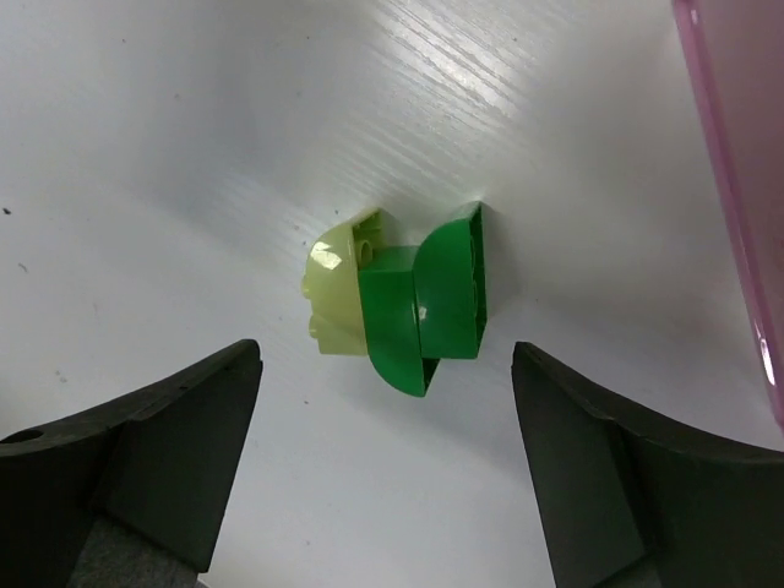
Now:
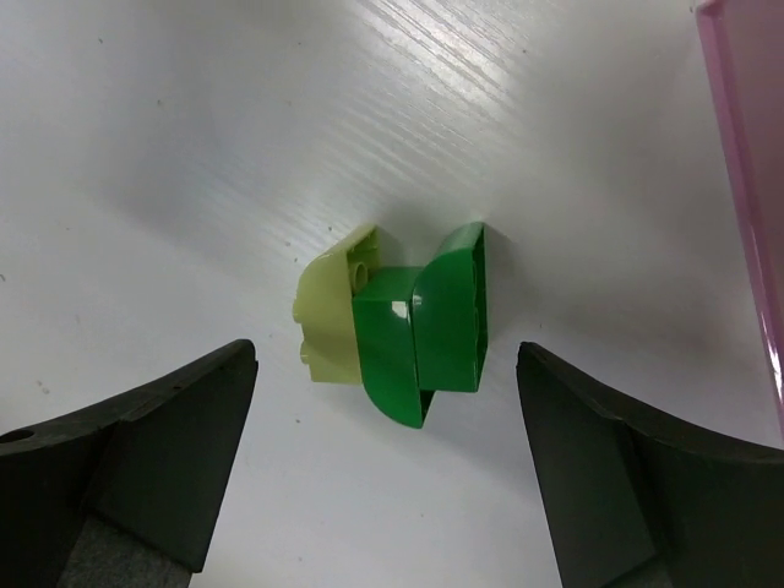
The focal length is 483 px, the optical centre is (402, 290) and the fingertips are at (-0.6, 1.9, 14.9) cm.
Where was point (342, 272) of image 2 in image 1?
[348, 246]
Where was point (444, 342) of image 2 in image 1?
[444, 311]
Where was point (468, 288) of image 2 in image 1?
[466, 260]
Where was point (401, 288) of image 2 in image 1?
[403, 262]
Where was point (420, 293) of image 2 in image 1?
[422, 264]
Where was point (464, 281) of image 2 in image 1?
[463, 252]
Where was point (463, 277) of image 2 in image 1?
[461, 248]
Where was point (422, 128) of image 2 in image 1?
[422, 113]
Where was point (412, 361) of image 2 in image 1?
[414, 330]
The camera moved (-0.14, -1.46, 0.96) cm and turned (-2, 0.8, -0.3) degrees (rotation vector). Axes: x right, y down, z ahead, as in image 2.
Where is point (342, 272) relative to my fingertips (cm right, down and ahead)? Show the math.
Match in image 1: (348, 246)
Lens distortion: small
Without the rotation = (348, 246) rotated by (2, -0.8, 0.3) degrees = (341, 229)
Disparity in y = 229 - 272 = -43 px
Pixels from centre = 229 - 290 = -61 px
Depth = (focal length × move down - pixels from centre × move ahead) / disparity = (483 × (-1.46) - (-61) × 0.96) / (-43) = (-705.18 - (-58.56)) / (-43) = -646.62 / (-43) = 15.0 cm
Right of the camera = (x - centre x) × depth / focal length = (342 - 402) × 15.0 / 483 = -1.9 cm
Down from the camera = (y - centre y) × depth / focal length = (272 - 290) × 15.0 / 483 = -0.6 cm
Offset = (right, down, depth) - fingertips = (-1.9, -0.6, 15.0) - (-0.6, 1.9, 14.9) = (-1.3, -2.5, 0.1) cm
Between the fingers? no
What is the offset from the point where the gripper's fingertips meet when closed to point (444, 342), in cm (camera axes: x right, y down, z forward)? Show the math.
Match in image 1: (444, 311)
Lens distortion: small
Without the rotation = (444, 311) rotated by (2, -0.8, 0.3) degrees = (437, 294)
Disparity in y = 294 - 342 = -48 px
Pixels from centre = 294 - 290 = 4 px
Depth = (focal length × move down - pixels from centre × move ahead) / disparity = (483 × (-1.46) - 4 × 0.96) / (-48) = (-705.18 - 3.84) / (-48) = -709.02 / (-48) = 14.8 cm
Right of the camera = (x - centre x) × depth / focal length = (444 - 402) × 14.8 / 483 = 1.3 cm
Down from the camera = (y - centre y) × depth / focal length = (342 - 290) × 14.8 / 483 = 1.6 cm
Offset = (right, down, depth) - fingertips = (1.3, 1.6, 14.8) - (-0.6, 1.9, 14.9) = (1.9, -0.3, -0.1) cm
Between the fingers? yes
